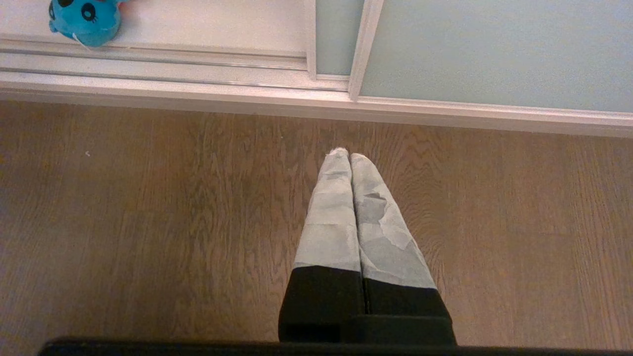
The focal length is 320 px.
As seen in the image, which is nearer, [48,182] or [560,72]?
[560,72]

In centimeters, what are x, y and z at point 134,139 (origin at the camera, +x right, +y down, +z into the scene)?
(-39.8, -8.6, 68.2)

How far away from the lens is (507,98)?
0.589m

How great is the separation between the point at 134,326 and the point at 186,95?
1.537ft

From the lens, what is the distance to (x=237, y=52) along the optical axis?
2.123 feet

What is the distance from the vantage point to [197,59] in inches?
25.29

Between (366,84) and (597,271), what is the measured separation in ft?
2.109

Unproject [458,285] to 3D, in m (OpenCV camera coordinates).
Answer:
(0.293, 0.222, 0.648)

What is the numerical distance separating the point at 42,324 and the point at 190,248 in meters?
0.307

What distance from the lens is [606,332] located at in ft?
2.115

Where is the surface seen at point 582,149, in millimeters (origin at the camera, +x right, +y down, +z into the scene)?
(614, -68, 716)

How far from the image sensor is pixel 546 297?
2.141ft

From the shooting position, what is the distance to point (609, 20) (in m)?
0.390

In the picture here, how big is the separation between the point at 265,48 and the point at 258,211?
335 mm

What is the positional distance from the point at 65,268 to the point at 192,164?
1.054ft

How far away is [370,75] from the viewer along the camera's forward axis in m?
0.533

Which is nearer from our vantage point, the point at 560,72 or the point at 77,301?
the point at 560,72

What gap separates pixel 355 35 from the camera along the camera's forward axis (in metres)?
0.493

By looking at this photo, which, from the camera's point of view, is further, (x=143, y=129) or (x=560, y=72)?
(x=143, y=129)

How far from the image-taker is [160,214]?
0.651 m

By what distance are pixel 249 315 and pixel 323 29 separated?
537mm
